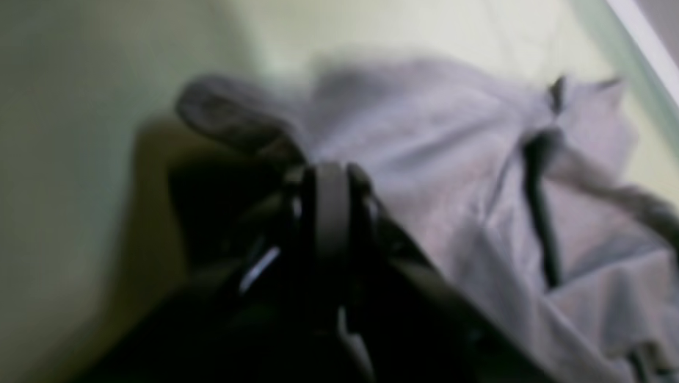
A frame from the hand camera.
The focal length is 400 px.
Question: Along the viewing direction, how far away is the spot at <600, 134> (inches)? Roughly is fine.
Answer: Estimated at 15 inches.

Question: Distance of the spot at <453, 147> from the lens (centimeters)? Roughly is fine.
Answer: I'd say 27 centimeters.

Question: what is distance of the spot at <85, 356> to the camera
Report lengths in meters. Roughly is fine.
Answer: Roughly 0.15 meters from the viewpoint.

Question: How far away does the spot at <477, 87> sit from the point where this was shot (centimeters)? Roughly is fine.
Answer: Around 31 centimeters.

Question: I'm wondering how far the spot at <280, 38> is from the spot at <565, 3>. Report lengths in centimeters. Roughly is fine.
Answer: Straight line: 35 centimeters.

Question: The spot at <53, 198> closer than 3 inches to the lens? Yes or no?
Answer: No.

